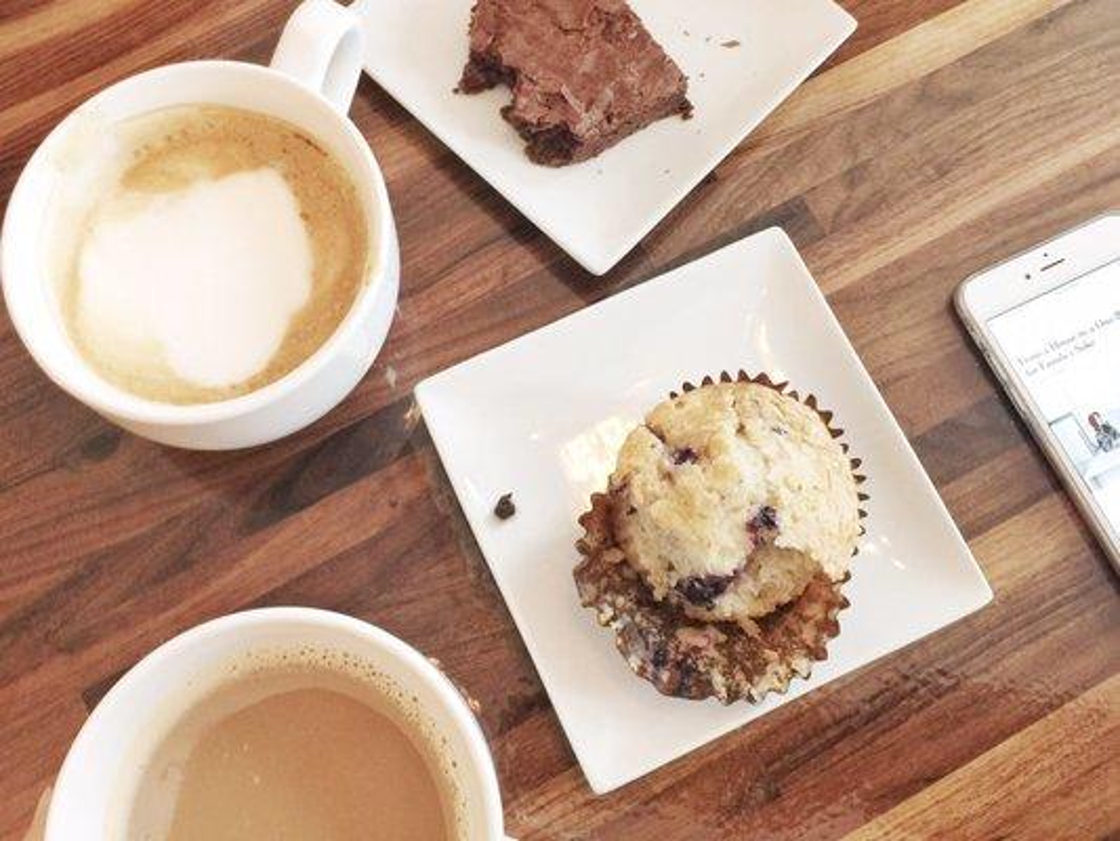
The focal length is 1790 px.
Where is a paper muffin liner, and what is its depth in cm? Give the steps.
Pixel: (721, 640)
Edge pixels: (587, 606), (847, 602)
Size in the image = √((847 − 587)² + (606 − 602)²) = 260 px
Actual size ≈ 8.3 cm
Depth = focal length × actual size ÷ size in the image = 1790 × 8.3 ÷ 260 = 57.1 cm
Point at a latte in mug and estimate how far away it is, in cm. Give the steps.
Pixel: (297, 762)
Edge pixels: (125, 791), (440, 753)
Size in the image = √((440 − 125)² + (791 − 753)²) = 317 px
Actual size ≈ 9.5 cm
Depth = focal length × actual size ÷ size in the image = 1790 × 9.5 ÷ 317 = 53.6 cm
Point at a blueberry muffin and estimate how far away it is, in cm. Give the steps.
Pixel: (723, 539)
Edge pixels: (686, 694), (765, 379)
Size in the image = √((765 − 686)² + (694 − 379)²) = 325 px
Actual size ≈ 10.3 cm
Depth = focal length × actual size ÷ size in the image = 1790 × 10.3 ÷ 325 = 56.7 cm
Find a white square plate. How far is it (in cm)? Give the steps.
Pixel: (572, 453)
Edge pixels: (425, 415), (984, 579)
Size in the image = √((984 − 425)² + (579 − 415)²) = 583 px
Actual size ≈ 19.9 cm
Depth = focal length × actual size ÷ size in the image = 1790 × 19.9 ÷ 583 = 61.1 cm
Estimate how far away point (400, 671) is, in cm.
50.2
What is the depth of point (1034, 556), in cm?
61.7
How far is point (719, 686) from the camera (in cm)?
56.4
